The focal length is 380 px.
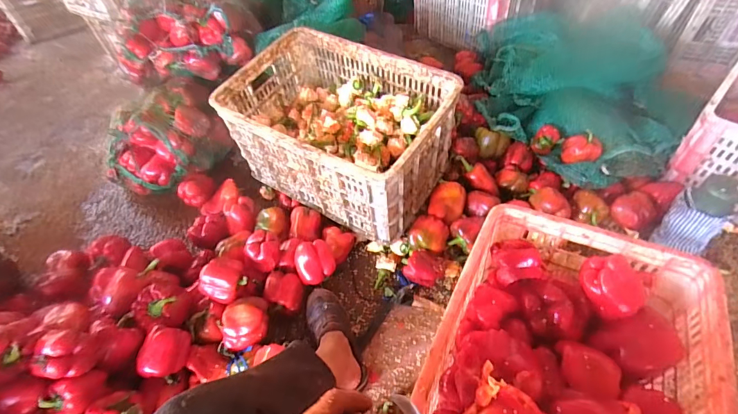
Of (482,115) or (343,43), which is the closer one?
(343,43)

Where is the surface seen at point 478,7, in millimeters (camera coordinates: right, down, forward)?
(427, -780, 1471)

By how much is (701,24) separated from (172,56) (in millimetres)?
1712

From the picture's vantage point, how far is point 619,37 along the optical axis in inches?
49.45

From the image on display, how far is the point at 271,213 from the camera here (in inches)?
40.17

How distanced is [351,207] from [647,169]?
809mm

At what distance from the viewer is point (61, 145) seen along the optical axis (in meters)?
1.443

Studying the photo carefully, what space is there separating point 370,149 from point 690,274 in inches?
24.39

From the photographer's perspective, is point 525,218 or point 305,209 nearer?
point 525,218

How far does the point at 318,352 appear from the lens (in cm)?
71.4

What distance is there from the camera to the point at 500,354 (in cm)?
57.7

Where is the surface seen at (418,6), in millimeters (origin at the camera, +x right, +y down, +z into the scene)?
(226, -928, 1737)

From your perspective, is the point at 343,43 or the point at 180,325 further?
the point at 343,43

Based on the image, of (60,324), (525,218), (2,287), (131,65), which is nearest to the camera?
(525,218)

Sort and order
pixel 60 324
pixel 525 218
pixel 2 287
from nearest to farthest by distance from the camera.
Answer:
pixel 525 218 < pixel 60 324 < pixel 2 287

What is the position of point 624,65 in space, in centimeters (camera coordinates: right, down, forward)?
(80.6, -44.6, 118.8)

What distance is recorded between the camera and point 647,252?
626 mm

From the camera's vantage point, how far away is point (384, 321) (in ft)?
2.847

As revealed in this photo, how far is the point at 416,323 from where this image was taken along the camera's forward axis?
0.854 m

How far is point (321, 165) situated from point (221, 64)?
682 mm

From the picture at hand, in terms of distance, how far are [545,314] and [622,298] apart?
0.119m

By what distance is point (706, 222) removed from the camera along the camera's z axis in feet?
2.647

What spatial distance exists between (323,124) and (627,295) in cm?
69.2
